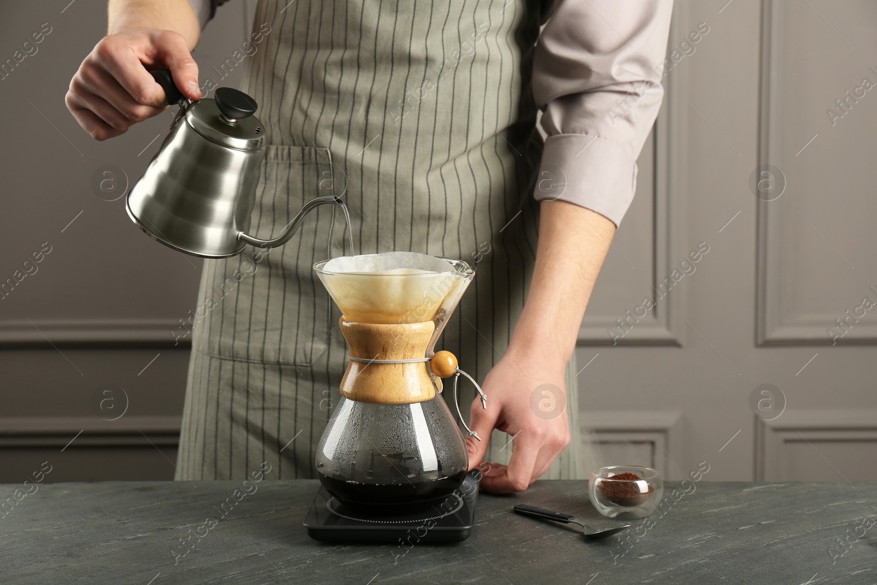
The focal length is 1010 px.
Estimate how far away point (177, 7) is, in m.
1.261
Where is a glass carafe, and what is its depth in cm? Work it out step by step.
Pixel: (393, 384)
Edges: (388, 501), (398, 253)
Apparent span = √((398 − 388)² + (501 − 253)²) = 248 px
True span ≈ 21.0 cm
Depth = focal length × true span / apparent span = 1010 × 21.0 / 248 = 85.5 cm
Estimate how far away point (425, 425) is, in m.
0.853
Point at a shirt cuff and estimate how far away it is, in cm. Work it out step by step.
Pixel: (587, 175)
Edges: (542, 157), (633, 191)
Apparent span = √((633 − 542)² + (191 − 157)²) = 97 px
True span ≈ 11.2 cm
Depth = focal length × true span / apparent span = 1010 × 11.2 / 97 = 116.6 cm
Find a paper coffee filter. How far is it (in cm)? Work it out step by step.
Pixel: (391, 287)
Edges: (323, 283), (463, 283)
Apparent span = 463 − 323 = 140 px
True span ≈ 11.7 cm
Depth = focal length × true span / apparent span = 1010 × 11.7 / 140 = 84.4 cm
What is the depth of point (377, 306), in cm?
84.2
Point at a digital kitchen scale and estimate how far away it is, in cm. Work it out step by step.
Pixel: (394, 518)
Edges: (305, 526), (473, 513)
Apparent span = √((473 − 305)² + (526 − 513)²) = 169 px
True span ≈ 14.1 cm
Depth = focal length × true span / apparent span = 1010 × 14.1 / 169 = 84.3 cm
